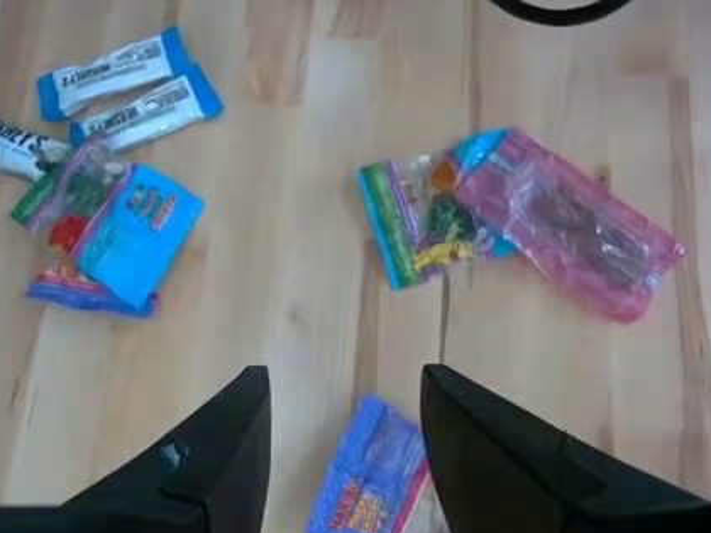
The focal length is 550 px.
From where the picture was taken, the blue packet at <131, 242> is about 299 millimetres away.
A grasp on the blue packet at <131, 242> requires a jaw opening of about 47 millimetres.
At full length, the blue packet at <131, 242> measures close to 68 millimetres.
